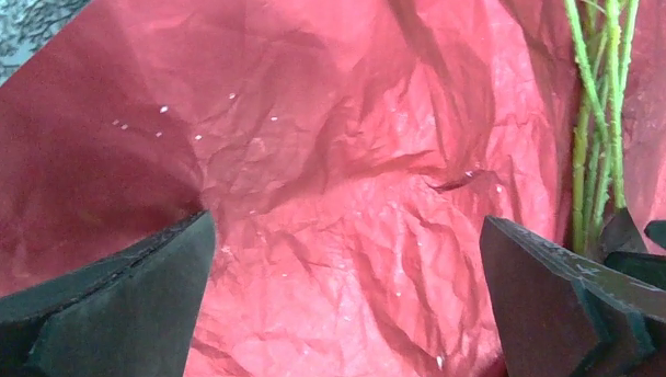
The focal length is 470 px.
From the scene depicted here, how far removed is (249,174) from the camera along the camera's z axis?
0.17 metres

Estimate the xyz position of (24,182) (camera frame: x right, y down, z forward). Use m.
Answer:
(-0.087, -0.002, 0.135)

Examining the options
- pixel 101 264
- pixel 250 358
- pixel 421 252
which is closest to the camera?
pixel 101 264

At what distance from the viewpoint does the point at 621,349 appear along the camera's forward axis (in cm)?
7.1

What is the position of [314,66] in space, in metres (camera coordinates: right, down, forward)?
(-0.007, -0.046, 0.176)

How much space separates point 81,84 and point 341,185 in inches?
3.87

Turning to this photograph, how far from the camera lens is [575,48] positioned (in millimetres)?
248

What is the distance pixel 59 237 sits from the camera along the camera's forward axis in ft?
0.47

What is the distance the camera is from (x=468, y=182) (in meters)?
0.23

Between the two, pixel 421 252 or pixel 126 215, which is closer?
pixel 126 215

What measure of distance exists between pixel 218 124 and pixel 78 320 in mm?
92

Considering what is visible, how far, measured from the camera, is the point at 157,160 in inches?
5.99

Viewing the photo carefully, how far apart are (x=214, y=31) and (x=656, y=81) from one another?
306mm

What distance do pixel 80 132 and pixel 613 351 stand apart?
142 millimetres

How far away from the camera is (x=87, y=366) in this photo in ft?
0.27

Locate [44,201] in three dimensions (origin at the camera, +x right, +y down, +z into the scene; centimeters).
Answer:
(-8.3, 0.4, 13.9)

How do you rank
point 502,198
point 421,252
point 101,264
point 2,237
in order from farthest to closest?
point 502,198 → point 421,252 → point 2,237 → point 101,264

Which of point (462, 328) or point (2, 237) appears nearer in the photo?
point (2, 237)

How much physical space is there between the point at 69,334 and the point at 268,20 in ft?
0.40

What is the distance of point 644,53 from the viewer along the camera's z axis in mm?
296

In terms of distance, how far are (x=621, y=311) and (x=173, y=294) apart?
0.317 feet

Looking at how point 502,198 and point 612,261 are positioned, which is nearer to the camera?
point 502,198

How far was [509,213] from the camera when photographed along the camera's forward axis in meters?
0.25
